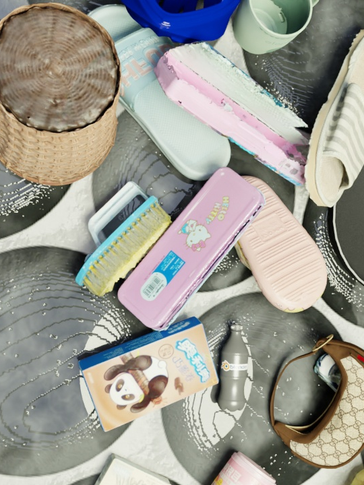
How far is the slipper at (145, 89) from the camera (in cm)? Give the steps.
Edges: (106, 5), (207, 179)
Actual size parallel to the image plane ~ 24.8 cm
Size in pixels = sqrt((207 - 106)**2 + (179 - 5)**2) = 201 px
Focal length ~ 620 px
Distance from the camera = focal length * actual size / size in pixels = 620 * 24.8 / 201 = 76.5 cm
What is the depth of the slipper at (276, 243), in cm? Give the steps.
Edges: (242, 176), (318, 298)
Actual size parallel to the image plane ~ 18.6 cm
Size in pixels = sqrt((318 - 242)**2 + (298 - 176)**2) = 144 px
Distance from the camera = focal length * actual size / size in pixels = 620 * 18.6 / 144 = 80.1 cm
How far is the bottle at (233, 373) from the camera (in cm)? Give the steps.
Edges: (237, 323), (230, 412)
Actual size parallel to the image plane ~ 11.5 cm
Size in pixels = sqrt((237 - 230)**2 + (412 - 323)**2) = 89 px
Distance from the camera = focal length * actual size / size in pixels = 620 * 11.5 / 89 = 80.1 cm
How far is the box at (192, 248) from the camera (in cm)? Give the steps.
Edges: (246, 180), (135, 317)
Actual size parallel to the image plane ~ 21.4 cm
Size in pixels = sqrt((246 - 135)**2 + (317 - 180)**2) = 176 px
Distance from the camera = focal length * actual size / size in pixels = 620 * 21.4 / 176 = 75.4 cm
